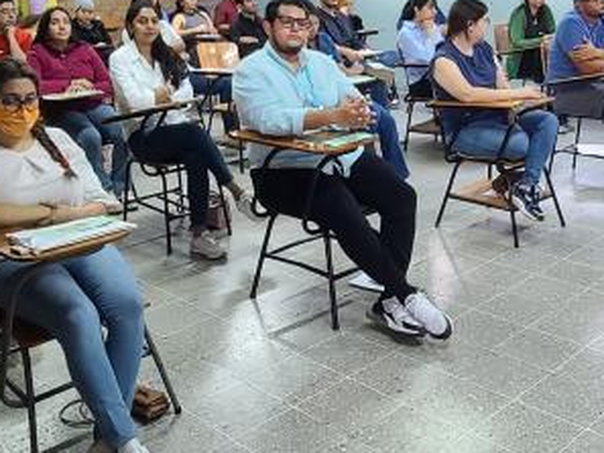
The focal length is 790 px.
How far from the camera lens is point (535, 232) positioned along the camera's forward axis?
165 inches

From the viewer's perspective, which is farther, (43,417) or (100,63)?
(100,63)

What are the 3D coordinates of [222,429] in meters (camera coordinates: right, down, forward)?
(-0.24, 0.63, 2.59)

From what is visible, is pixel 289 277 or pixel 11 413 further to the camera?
pixel 289 277

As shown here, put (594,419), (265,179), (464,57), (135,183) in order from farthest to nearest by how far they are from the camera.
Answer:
(135,183) → (464,57) → (265,179) → (594,419)

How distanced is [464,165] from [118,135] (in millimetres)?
2535

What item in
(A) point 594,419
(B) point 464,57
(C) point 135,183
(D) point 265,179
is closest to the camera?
(A) point 594,419

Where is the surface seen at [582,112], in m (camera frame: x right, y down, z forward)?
(1.77, -0.72, 4.85)

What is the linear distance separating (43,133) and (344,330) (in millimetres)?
1383

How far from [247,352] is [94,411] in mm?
860

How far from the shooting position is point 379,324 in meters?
3.23

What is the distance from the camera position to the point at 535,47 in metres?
5.89

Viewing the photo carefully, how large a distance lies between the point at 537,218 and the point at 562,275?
769 mm

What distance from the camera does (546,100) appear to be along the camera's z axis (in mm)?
3880

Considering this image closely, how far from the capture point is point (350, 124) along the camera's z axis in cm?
326

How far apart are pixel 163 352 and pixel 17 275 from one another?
90 centimetres

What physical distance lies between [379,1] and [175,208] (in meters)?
5.19

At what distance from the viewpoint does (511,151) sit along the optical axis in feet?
12.9

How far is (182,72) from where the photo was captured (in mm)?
4442

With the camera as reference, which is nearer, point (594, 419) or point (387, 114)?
point (594, 419)

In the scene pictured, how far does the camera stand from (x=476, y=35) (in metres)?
4.12

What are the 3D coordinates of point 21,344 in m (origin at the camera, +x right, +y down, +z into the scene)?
(-0.80, 0.33, 2.38)

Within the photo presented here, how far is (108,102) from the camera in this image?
479 centimetres
